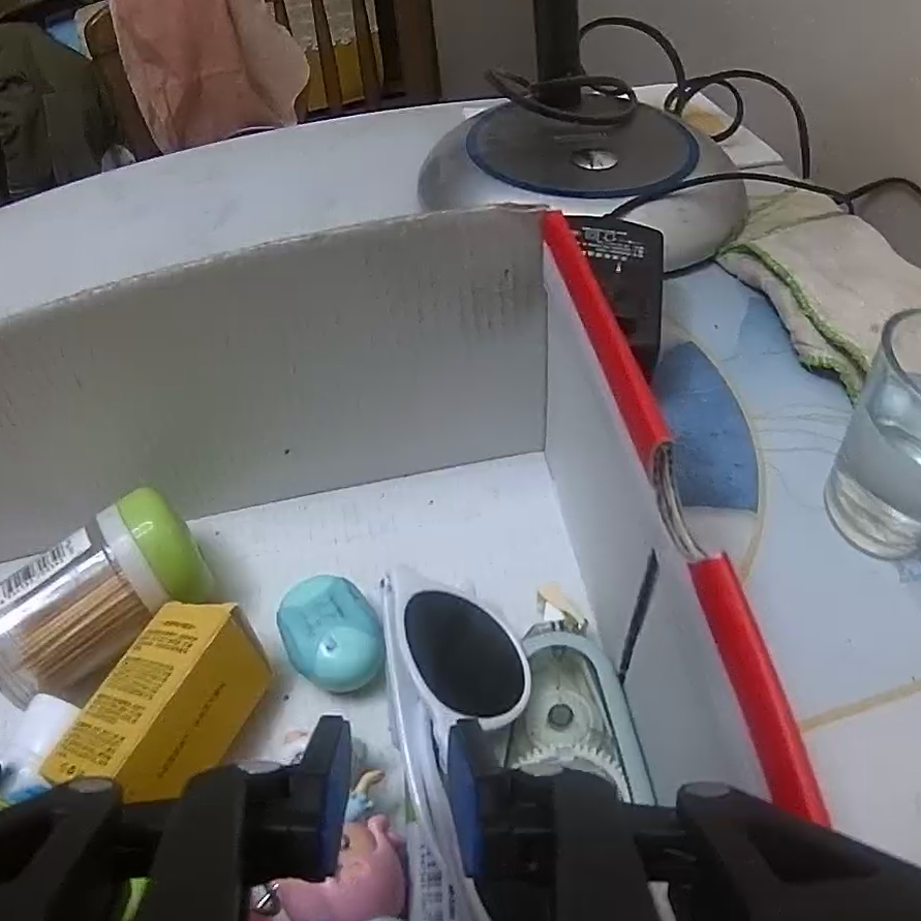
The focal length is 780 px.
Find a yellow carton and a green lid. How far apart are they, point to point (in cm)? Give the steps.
Yellow carton: pixel (183, 692), depth ≈ 20.9 cm
Green lid: pixel (154, 524), depth ≈ 23.7 cm
Difference in the image plane ≈ 5.1 cm
Depth difference = 23.7 − 20.9 = 2.8 cm
Distance = √(difference in the image plane² + depth difference²) = √(5.1² + 2.8²) = 5.8 cm
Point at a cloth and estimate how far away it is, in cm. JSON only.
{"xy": [211, 66], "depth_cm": 85.3}
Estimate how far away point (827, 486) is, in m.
0.264
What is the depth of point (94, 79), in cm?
90.3
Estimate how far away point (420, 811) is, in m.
0.204
